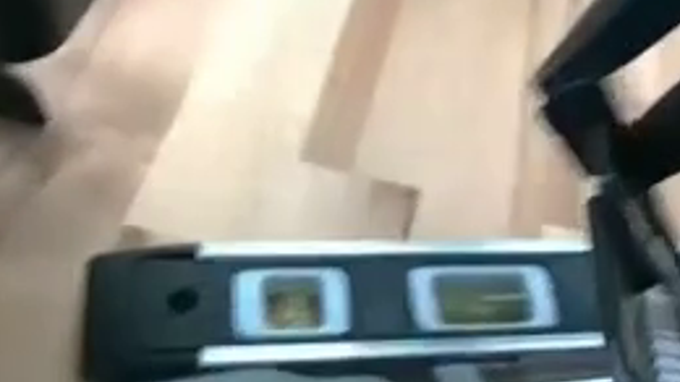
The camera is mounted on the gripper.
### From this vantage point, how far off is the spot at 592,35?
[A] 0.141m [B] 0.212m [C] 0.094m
[A]

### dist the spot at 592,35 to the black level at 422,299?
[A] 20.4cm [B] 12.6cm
[B]

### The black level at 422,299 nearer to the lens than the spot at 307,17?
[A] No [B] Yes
[B]

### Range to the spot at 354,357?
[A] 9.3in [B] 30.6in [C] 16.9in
[A]

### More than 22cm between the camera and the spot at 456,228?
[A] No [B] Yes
[B]

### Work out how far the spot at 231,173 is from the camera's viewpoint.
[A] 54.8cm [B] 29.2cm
[B]

